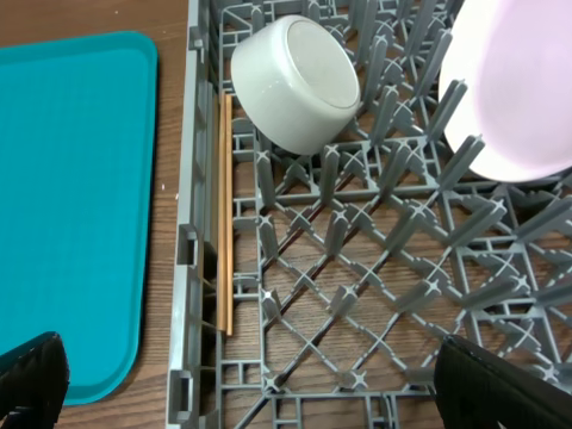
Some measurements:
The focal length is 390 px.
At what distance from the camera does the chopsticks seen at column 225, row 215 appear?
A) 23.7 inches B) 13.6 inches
B)

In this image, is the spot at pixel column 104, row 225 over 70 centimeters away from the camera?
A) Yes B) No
B)

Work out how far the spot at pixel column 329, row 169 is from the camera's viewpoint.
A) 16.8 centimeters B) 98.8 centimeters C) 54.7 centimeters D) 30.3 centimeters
D)

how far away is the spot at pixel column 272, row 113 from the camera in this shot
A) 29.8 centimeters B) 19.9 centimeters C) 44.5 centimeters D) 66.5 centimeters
A)

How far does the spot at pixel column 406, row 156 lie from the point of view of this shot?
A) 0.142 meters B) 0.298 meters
B)

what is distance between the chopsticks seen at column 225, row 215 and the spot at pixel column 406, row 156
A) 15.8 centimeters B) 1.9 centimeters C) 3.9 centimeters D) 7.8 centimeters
A)

